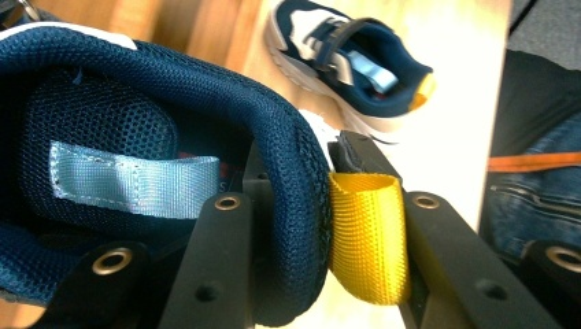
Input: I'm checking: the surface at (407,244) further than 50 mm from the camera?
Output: Yes
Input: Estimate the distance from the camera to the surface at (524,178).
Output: 365 mm
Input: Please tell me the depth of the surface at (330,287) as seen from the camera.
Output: 331 mm
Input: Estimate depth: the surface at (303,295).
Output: 75 mm
